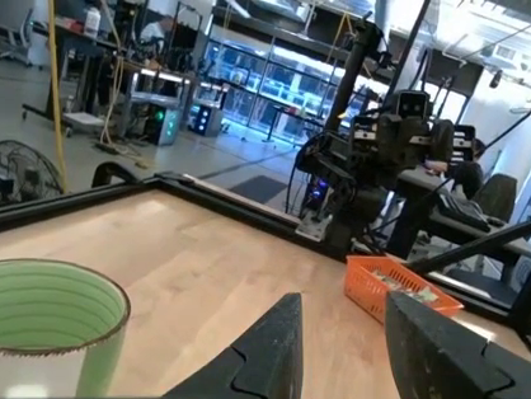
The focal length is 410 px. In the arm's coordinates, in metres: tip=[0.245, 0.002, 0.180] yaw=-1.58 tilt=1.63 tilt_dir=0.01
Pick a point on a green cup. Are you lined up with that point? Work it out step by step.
Green cup: pixel (27, 315)
Where the gripper would land, going straight down: below the image
Offset right in the image ~ -0.140 m
Offset up in the image ~ 0.117 m
Image right, in the arm's axes = (cos(yaw), sin(yaw)) = (cos(-1.58), sin(-1.58)) = (-0.009, -1.000)
Image up, in the arm's axes = (-sin(yaw), cos(yaw)) = (1.000, -0.009)
Move = offset right * image right + offset up * image up = -0.140 * (-0.009, -1.000) + 0.117 * (1.000, -0.009) = (0.118, 0.139) m
New position = tip + move = (0.245, 0.002) + (0.118, 0.139) = (0.363, 0.141) m
Distance to move = sqrt(0.118**2 + 0.139**2) = 0.182 m
Lined up (within 0.02 m)? 0.182 >= 0.02, so no
